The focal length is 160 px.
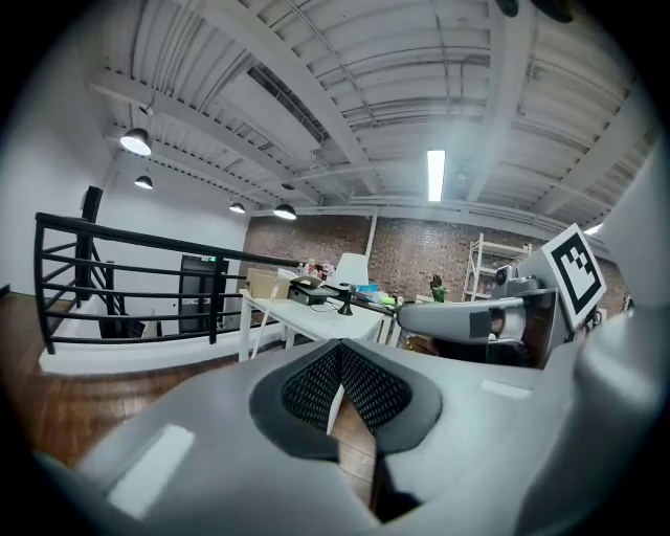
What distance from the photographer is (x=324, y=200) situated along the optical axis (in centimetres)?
453.0

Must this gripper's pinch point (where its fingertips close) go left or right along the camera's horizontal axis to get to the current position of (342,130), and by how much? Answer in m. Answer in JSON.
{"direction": "right", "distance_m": 0.104}

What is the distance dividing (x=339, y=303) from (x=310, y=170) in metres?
3.214

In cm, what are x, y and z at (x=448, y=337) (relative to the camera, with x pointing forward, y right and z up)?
(10.5, 9.2, -6.0)

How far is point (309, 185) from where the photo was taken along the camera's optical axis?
3963 mm

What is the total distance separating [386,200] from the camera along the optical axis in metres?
3.182

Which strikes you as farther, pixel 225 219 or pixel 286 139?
pixel 225 219

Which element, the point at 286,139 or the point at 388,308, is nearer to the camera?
the point at 388,308

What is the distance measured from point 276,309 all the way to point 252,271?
16.10 inches

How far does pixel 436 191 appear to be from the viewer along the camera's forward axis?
1.959m

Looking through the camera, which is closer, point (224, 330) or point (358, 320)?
point (358, 320)

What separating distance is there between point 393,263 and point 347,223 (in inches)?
61.77

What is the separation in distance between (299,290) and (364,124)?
2.295 metres

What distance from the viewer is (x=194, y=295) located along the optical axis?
100.3cm

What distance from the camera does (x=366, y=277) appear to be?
2.960ft

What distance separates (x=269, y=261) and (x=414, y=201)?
299.3 cm

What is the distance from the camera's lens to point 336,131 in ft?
5.456

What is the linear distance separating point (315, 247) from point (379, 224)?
185.8 cm

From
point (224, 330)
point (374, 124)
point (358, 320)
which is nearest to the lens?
point (358, 320)

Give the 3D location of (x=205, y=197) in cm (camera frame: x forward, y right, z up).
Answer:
(440.2, -450.4, 234.2)

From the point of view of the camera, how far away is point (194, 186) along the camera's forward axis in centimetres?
395.8

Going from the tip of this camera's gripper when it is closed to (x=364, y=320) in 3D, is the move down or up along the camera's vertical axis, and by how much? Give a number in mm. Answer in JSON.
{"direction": "down", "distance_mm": 269}

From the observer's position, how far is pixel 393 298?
1526mm

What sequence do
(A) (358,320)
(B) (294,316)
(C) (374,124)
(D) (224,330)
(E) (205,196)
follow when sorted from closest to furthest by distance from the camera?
(B) (294,316), (A) (358,320), (D) (224,330), (C) (374,124), (E) (205,196)

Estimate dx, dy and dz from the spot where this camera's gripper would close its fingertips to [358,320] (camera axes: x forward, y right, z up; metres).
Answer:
(0.737, 0.126, -0.264)

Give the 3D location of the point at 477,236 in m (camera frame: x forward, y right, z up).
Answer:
(2.533, 2.902, 0.567)

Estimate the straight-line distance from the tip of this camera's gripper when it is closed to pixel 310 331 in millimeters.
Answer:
602
